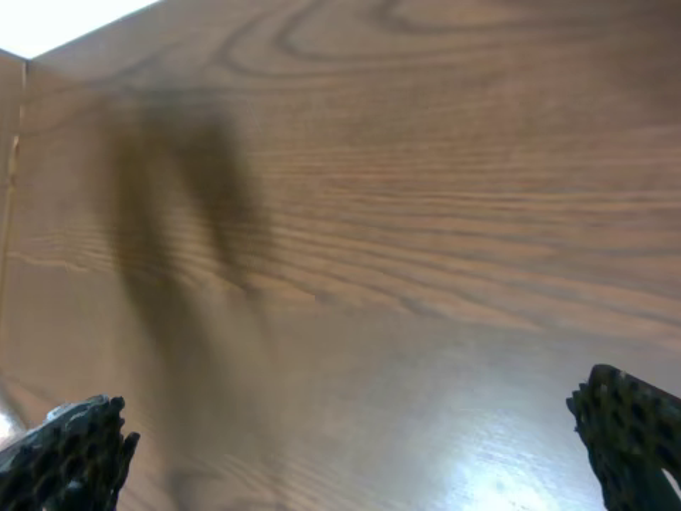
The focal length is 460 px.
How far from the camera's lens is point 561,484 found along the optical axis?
287mm

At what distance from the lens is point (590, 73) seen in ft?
0.96

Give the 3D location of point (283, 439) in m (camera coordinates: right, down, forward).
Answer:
(-0.051, 0.164, 0.411)

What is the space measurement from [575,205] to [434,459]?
0.20 meters

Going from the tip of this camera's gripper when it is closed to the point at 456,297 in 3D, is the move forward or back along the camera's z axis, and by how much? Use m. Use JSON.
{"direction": "forward", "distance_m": 0.238}

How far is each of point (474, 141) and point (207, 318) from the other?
0.31 m

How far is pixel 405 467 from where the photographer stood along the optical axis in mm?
345

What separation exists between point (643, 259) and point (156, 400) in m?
0.48

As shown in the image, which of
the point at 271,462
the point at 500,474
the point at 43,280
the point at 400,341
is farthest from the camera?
the point at 43,280

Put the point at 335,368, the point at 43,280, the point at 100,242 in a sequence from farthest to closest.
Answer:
the point at 43,280, the point at 100,242, the point at 335,368

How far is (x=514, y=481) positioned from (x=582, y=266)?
0.15 meters

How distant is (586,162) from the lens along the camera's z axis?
0.29 metres

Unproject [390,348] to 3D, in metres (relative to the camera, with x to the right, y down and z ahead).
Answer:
(0.039, 0.072, 0.359)

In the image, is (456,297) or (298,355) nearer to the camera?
(456,297)

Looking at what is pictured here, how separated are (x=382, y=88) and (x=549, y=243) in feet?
0.60

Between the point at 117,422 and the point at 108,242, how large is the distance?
1.848ft

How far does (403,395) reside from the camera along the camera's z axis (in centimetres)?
35.0

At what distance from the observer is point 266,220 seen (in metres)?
0.44

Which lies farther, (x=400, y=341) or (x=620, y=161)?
(x=400, y=341)

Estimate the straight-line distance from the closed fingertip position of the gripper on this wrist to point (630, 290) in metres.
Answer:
0.25

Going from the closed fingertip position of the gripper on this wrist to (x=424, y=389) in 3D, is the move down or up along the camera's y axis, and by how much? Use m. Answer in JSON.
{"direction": "down", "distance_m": 0.065}

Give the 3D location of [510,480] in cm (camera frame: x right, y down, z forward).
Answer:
(11.2, 14.8, 30.3)

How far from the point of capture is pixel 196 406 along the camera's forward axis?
47.8cm

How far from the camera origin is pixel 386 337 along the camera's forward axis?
1.185ft

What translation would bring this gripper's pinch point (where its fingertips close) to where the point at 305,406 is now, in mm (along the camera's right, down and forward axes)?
(-28, 97, 305)

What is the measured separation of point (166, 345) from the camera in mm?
512

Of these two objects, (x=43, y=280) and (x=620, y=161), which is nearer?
(x=620, y=161)
